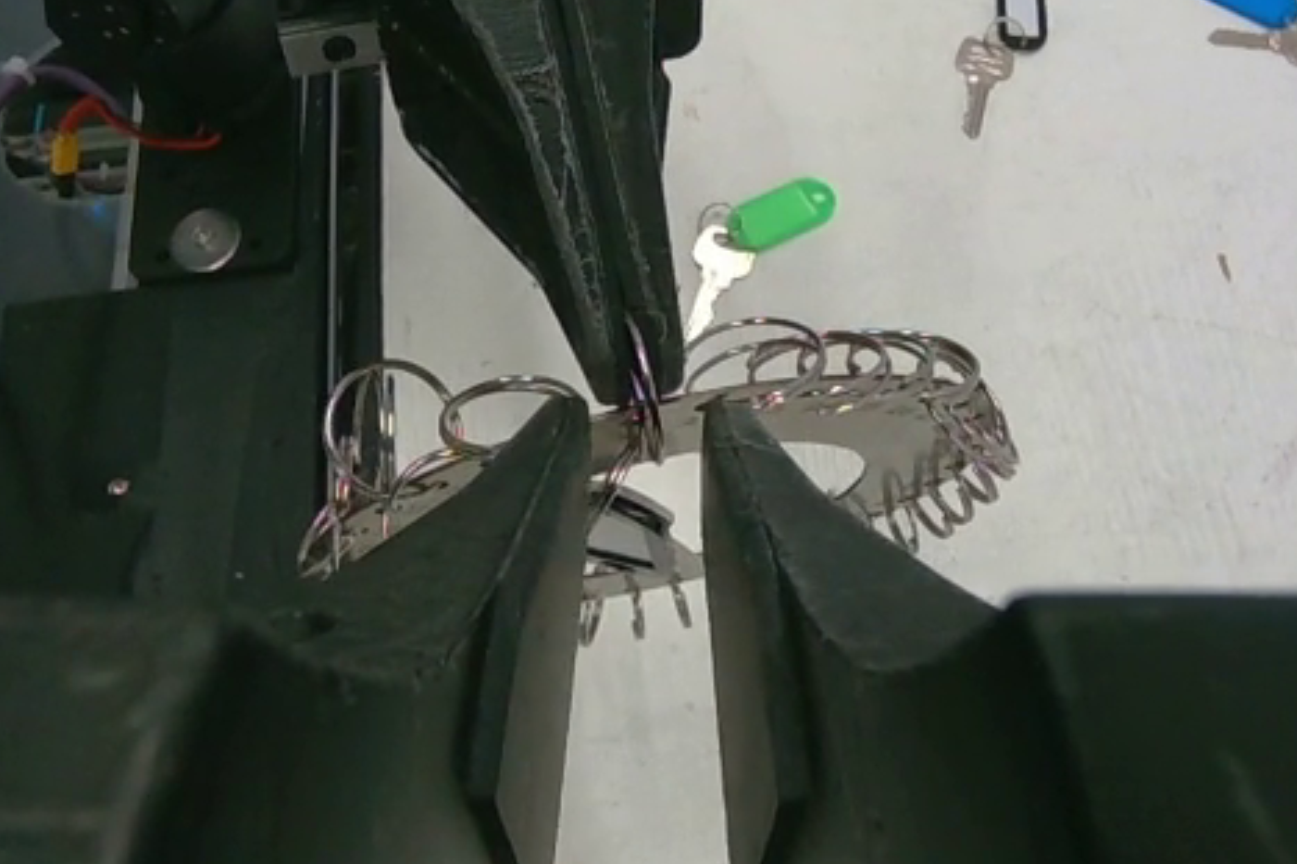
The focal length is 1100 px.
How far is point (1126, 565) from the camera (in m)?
0.40
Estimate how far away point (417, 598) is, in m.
0.08
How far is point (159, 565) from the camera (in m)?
0.41
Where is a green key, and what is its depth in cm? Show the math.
Pixel: (792, 209)
Opposite edges: (732, 237), (833, 191)
Size in the image = √((833 − 732)² + (237 − 191)²) = 111 px
Physical size ≈ 4.8 cm
Distance = focal length × physical size ÷ size in the image = 1100 × 4.8 ÷ 111 = 47.6 cm
